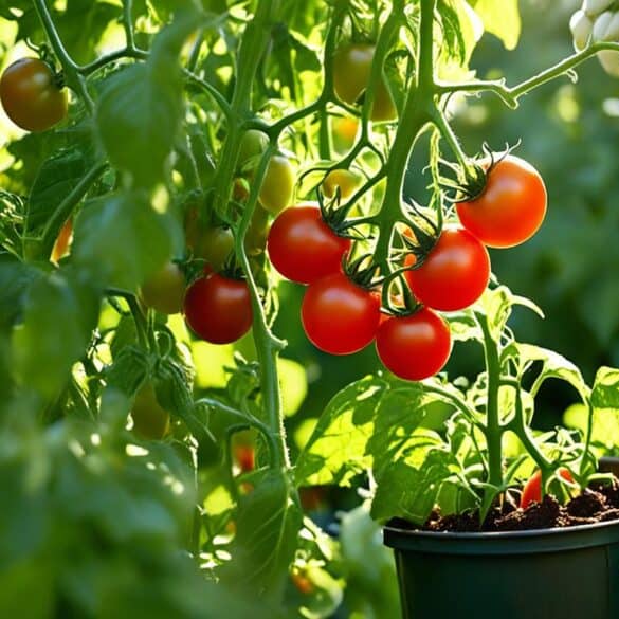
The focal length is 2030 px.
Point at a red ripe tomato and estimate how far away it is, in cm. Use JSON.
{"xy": [506, 205], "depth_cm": 129.1}
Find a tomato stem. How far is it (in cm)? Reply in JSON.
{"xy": [493, 403], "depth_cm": 139.5}
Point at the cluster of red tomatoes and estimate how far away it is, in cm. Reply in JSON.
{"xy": [423, 276], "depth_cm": 127.5}
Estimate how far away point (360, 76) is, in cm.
132.7
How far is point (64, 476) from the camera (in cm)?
84.7
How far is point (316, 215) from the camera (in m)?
1.291
